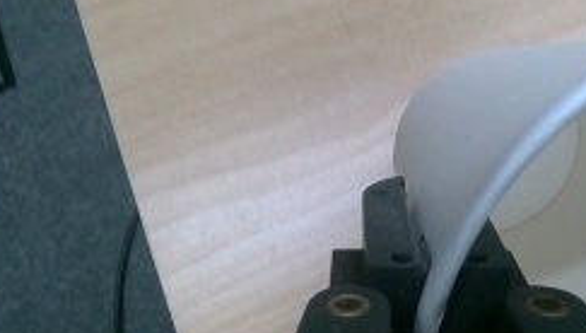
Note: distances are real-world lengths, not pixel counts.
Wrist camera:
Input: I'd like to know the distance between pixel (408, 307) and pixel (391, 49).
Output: 0.159m
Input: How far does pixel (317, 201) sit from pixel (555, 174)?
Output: 0.092m
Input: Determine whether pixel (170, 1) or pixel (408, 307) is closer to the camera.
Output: Pixel (408, 307)
